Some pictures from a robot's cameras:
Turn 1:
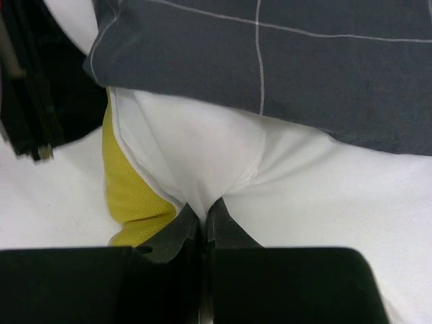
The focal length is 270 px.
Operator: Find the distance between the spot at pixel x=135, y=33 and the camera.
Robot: Maybe 16.6 cm.
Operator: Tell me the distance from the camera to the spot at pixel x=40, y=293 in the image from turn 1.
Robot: Somewhere near 3.0 cm.
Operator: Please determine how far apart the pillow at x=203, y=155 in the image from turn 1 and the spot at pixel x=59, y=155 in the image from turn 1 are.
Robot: Around 19.3 cm, point to point.
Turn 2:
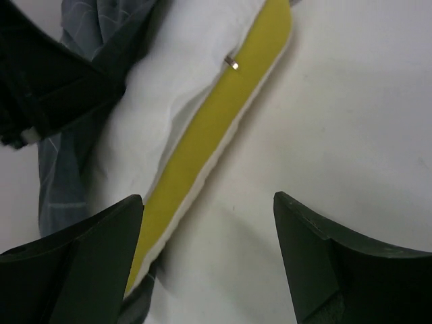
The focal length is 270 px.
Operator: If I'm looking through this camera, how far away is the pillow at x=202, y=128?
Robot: Maybe 18.6 cm.
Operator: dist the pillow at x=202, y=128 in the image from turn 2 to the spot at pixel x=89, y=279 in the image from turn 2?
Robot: About 12.1 cm apart.
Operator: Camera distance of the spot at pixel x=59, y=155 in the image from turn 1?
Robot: Depth: 27.1 cm.
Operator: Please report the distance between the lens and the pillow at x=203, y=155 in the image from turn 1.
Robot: The pillow at x=203, y=155 in the image from turn 1 sits about 15.5 cm away.
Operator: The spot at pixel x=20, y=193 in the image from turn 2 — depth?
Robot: Maybe 62.9 cm.
